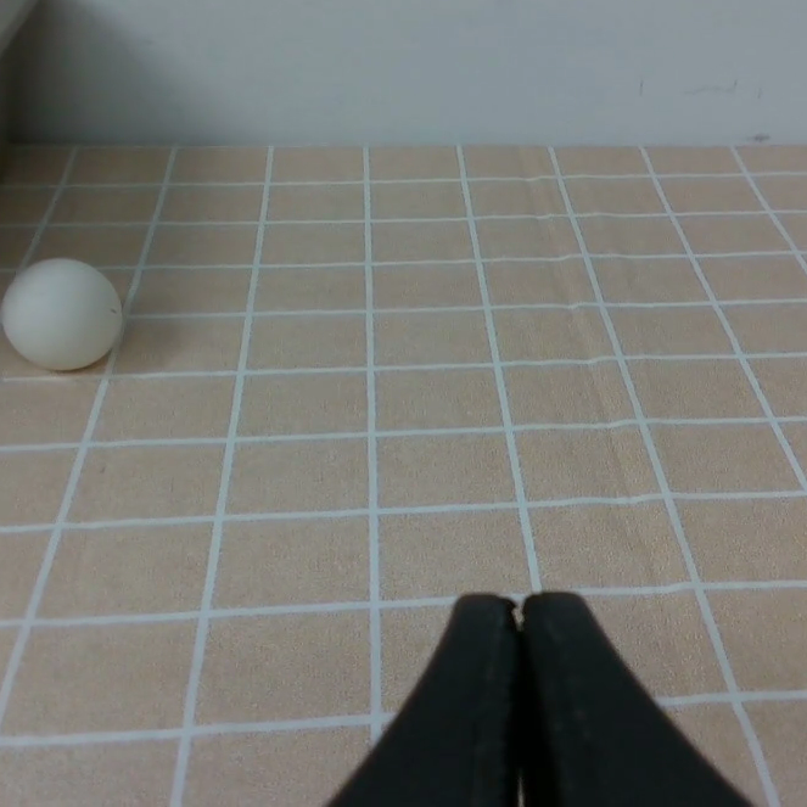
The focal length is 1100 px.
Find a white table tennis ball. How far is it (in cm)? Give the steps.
Pixel: (61, 312)
Opposite edges: (36, 365), (86, 264)
Apparent size = √((86 - 36)² + (365 - 264)²) = 113 px
Real size ≈ 4.0 cm
Distance = focal length × real size / apparent size = 1100 × 4.0 / 113 = 38.9 cm
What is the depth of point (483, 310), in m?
0.45
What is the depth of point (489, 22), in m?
0.53
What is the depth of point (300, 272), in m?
0.47
